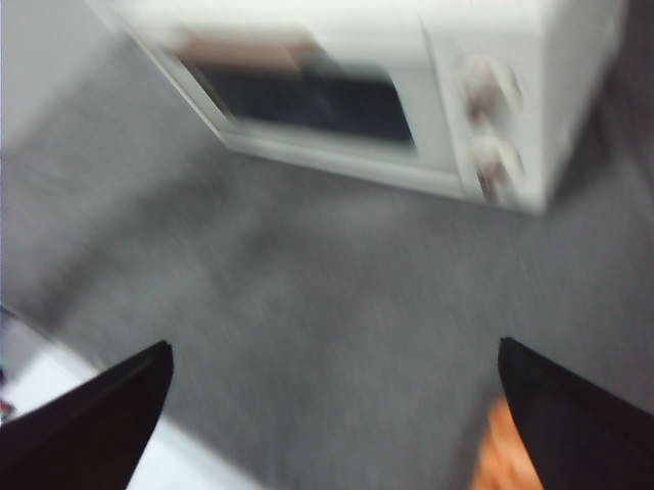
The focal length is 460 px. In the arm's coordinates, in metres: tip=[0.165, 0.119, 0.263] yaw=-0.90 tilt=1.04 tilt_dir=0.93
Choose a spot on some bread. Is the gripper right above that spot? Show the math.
Bread: pixel (506, 459)
Going straight down, the gripper lands at: (479, 485)
Error right in the image ≈ 0.021 m
Error up in the image ≈ 0.012 m
Image right, in the arm's axes = (cos(yaw), sin(yaw)) = (cos(-0.90), sin(-0.90)) = (0.622, -0.783)
Image up, in the arm's axes = (-sin(yaw), cos(yaw)) = (0.783, 0.622)
Move = error right × image right + error up × image up = 0.021 × (0.622, -0.783) + 0.012 × (0.783, 0.622) = (0.022, -0.009) m
Goal = tip + move = (0.165, 0.119) + (0.022, -0.009) = (0.187, 0.110) m
Length of the move = √(0.022² + (-0.009)²) = 0.024 m
Lined up (within 0.02 m)? 0.024 ≥ 0.02, so no
